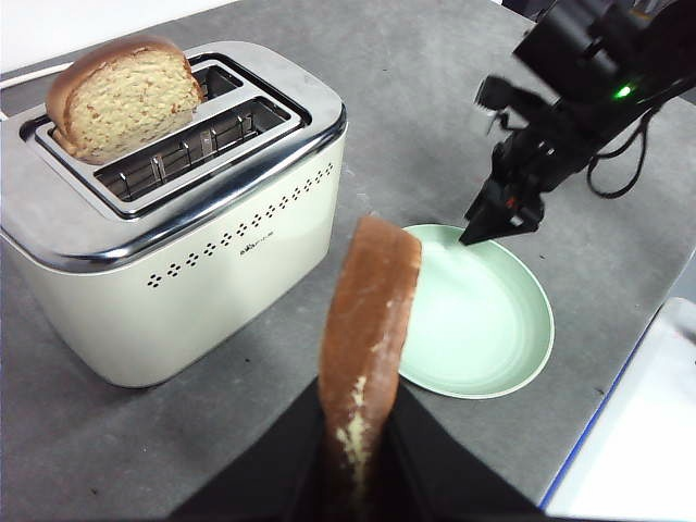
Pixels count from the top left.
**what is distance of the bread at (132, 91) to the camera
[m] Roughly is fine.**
0.34 m.

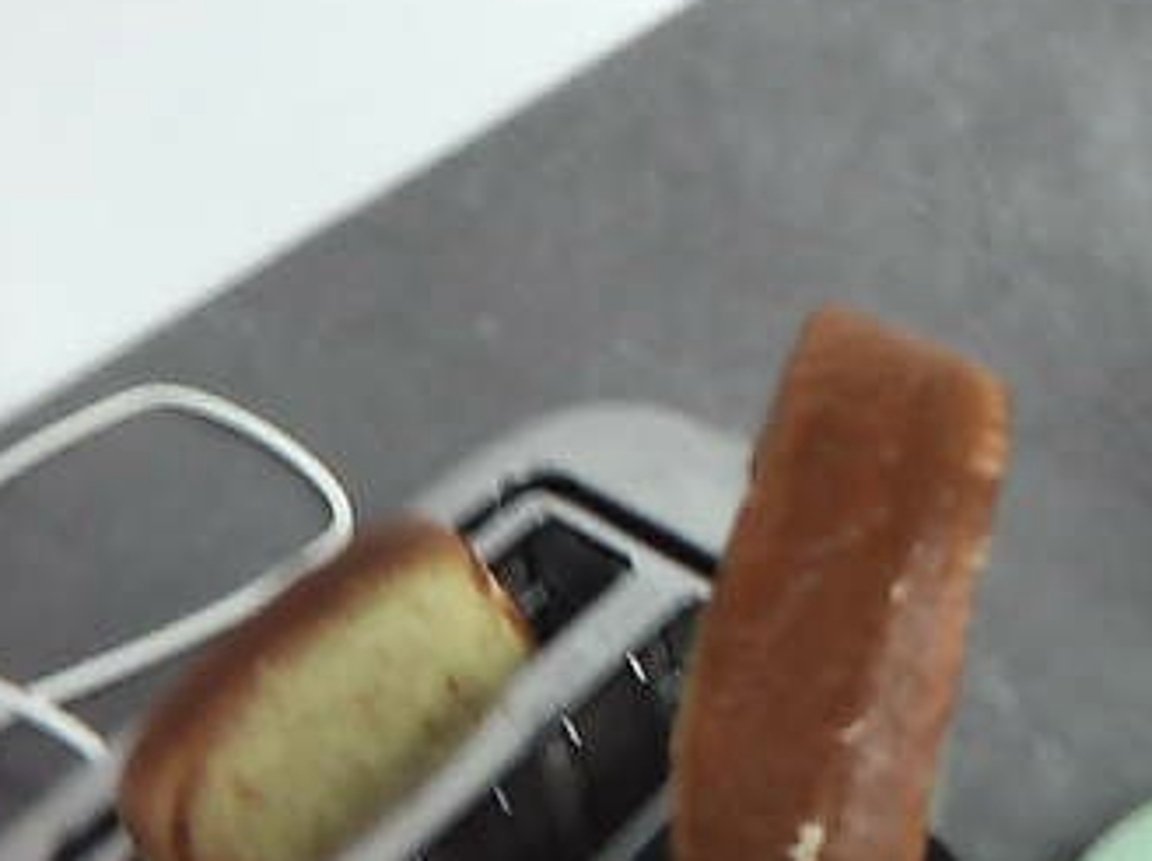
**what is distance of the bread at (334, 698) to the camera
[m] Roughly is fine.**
0.37 m.

